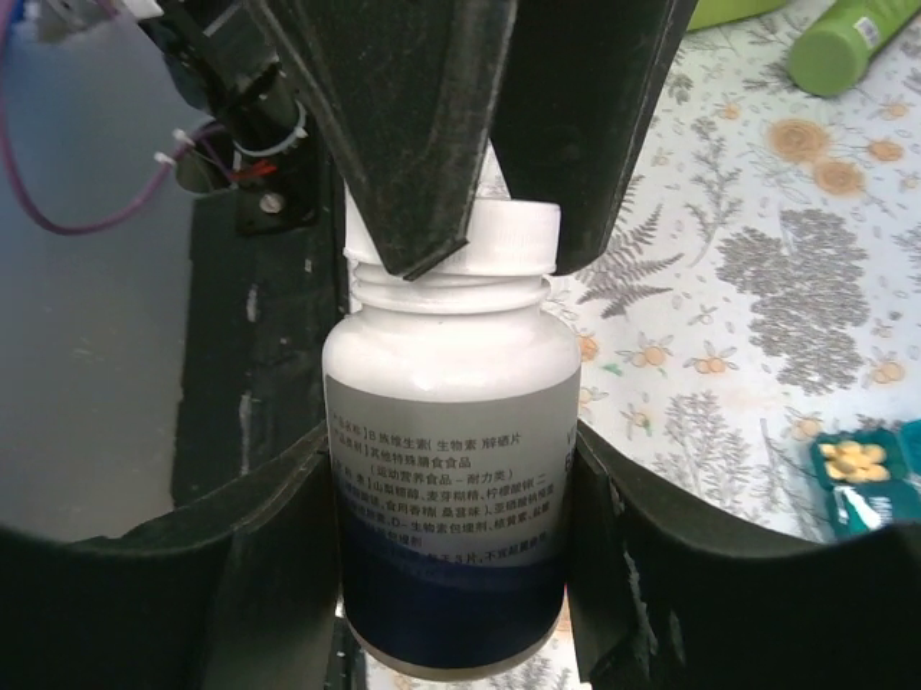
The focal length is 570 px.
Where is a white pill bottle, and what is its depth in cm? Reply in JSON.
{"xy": [452, 377], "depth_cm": 9.1}
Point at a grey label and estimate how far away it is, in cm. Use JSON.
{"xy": [462, 480], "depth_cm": 9.5}
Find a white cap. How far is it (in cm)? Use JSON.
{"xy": [513, 236], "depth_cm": 9.1}
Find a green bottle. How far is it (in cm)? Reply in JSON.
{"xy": [829, 58], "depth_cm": 38.4}
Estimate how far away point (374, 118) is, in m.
0.078
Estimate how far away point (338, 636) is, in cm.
32.4
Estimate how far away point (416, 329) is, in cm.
9.5
